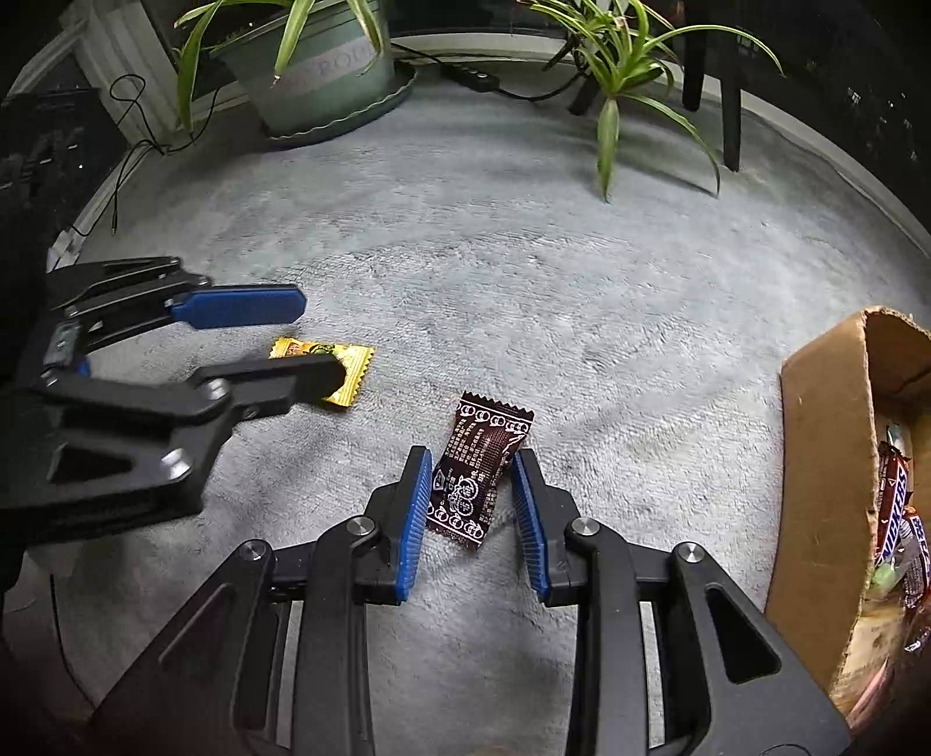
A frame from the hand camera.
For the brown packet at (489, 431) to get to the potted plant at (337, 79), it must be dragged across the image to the left.
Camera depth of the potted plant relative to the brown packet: farther.
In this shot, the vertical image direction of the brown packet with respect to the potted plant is down.
